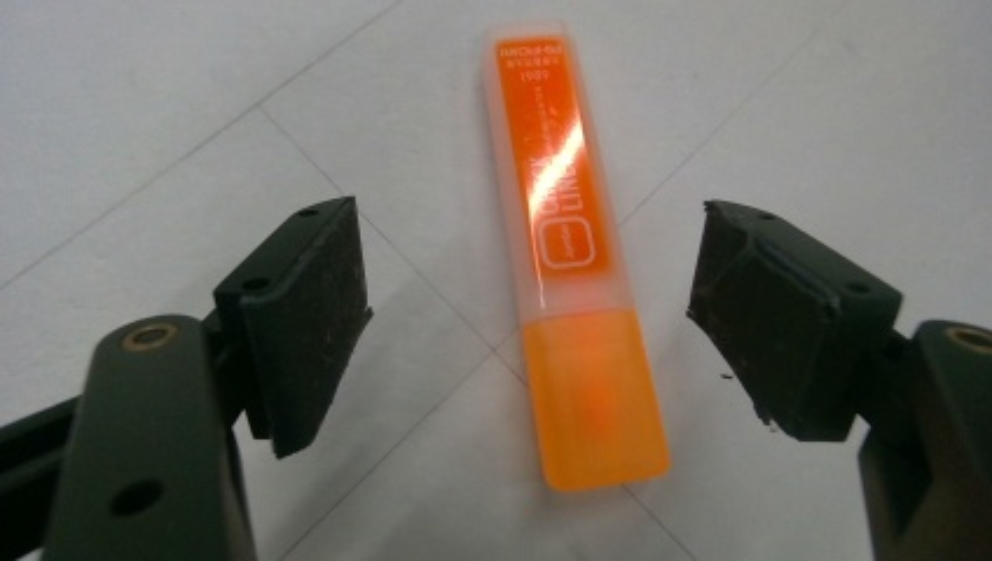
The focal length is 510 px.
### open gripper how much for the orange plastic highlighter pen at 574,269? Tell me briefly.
It measures about 0.9in.

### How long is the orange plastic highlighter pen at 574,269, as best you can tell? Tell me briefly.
4.4in.

